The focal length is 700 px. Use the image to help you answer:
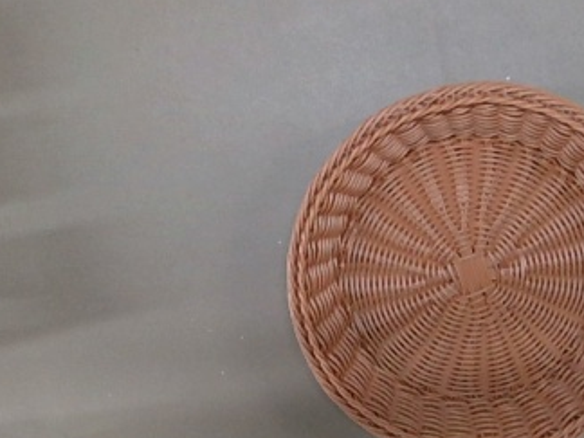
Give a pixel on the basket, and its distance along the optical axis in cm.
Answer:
[482, 269], 55.4 cm

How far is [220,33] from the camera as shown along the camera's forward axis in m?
0.589

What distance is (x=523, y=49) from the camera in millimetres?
552

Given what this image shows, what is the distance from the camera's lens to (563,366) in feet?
1.795

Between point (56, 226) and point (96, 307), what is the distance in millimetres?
77

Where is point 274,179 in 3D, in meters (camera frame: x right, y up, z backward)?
(-0.013, 0.032, -0.590)

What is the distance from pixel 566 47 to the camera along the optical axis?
54.6 cm

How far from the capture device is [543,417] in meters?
0.533

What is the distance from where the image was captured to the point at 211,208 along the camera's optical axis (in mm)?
601

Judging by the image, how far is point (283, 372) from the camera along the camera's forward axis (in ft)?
1.974

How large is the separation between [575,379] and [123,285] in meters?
0.388

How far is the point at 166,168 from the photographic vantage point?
0.604 m

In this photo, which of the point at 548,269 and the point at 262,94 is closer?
the point at 548,269

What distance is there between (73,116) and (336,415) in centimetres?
33.8

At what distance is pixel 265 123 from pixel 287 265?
0.412ft

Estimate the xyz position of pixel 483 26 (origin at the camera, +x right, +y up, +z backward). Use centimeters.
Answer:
(15.4, 15.4, -55.5)
